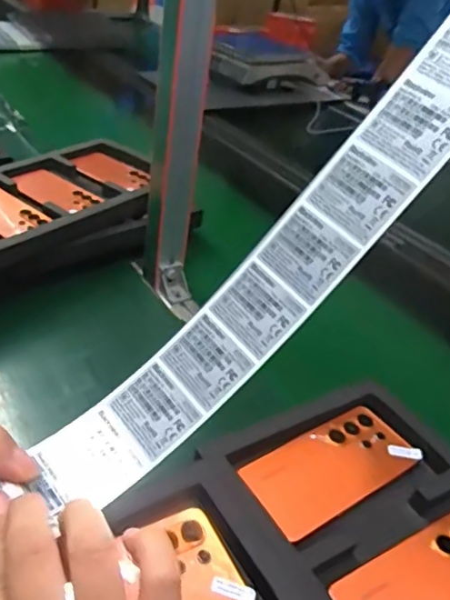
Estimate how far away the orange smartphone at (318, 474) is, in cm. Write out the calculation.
Edge pixels: (263, 508), (391, 427)
True size across the view ≈ 13.8 cm
Size in the image = √((391 − 263)² + (508 − 427)²) = 151 px
Focal length ≈ 550 px
Distance from the camera = focal length × true size ÷ size in the image = 550 × 13.8 ÷ 151 = 50.3 cm
